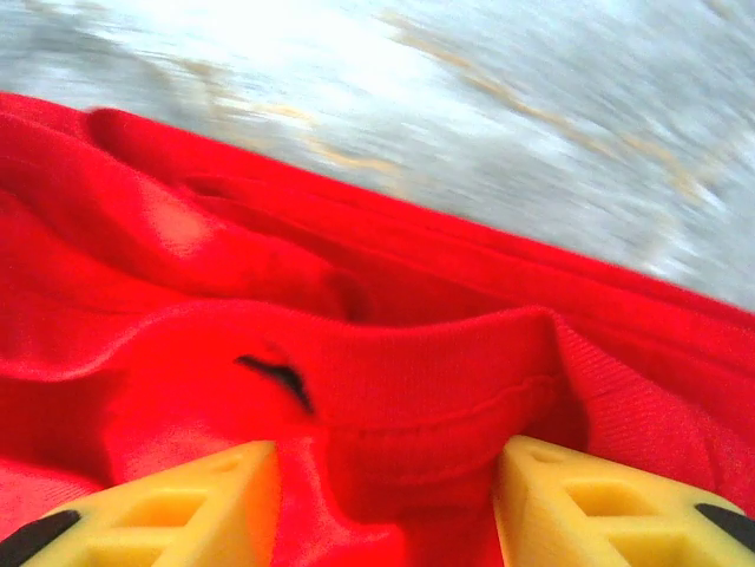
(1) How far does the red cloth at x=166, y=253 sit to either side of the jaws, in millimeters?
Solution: Left: 49 mm
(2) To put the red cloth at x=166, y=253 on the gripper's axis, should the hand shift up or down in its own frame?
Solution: Up
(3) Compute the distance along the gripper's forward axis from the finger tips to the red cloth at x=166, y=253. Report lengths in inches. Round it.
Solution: Roughly 1 in
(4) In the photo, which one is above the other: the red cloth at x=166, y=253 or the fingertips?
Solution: The red cloth at x=166, y=253
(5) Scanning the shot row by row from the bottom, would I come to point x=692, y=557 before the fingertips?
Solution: Yes
